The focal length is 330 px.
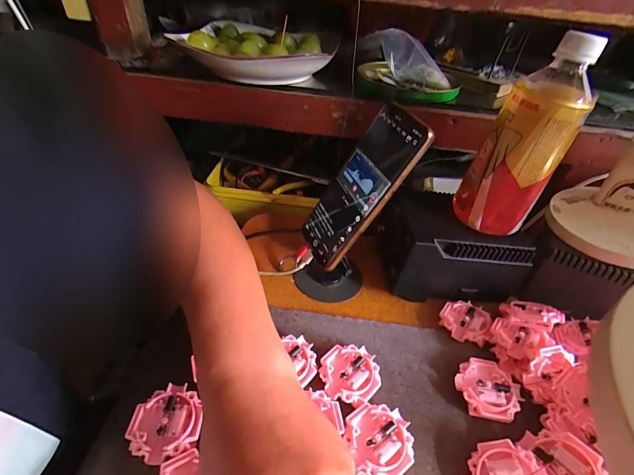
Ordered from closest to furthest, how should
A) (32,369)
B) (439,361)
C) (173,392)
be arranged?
(32,369) < (173,392) < (439,361)

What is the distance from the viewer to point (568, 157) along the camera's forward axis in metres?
0.405

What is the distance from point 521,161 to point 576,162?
0.169 metres

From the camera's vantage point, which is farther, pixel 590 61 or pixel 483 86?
pixel 483 86

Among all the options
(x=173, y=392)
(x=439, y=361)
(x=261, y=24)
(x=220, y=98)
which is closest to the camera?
(x=173, y=392)

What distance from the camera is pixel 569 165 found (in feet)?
1.346

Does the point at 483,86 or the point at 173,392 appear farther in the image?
the point at 483,86

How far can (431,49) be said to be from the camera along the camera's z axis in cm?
68.1

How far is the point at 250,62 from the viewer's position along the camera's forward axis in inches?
13.50

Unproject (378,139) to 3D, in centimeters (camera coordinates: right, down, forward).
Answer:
(8.8, -14.0, 46.8)

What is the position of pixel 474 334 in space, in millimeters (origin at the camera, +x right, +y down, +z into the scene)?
(160, 99, 335)

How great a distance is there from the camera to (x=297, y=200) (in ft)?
1.698

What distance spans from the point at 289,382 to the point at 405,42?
41.0 cm

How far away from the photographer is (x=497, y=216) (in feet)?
1.107

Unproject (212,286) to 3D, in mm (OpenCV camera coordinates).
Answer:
(-77, 36, 243)

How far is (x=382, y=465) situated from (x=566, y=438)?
0.142 metres

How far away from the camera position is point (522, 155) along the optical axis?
30.1cm

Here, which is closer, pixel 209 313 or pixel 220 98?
pixel 209 313

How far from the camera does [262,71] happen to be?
0.362 metres

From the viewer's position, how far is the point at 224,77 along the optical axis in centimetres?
38.9

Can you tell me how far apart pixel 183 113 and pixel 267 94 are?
12.2cm

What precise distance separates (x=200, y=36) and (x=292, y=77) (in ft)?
0.356

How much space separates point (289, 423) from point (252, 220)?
0.341 m
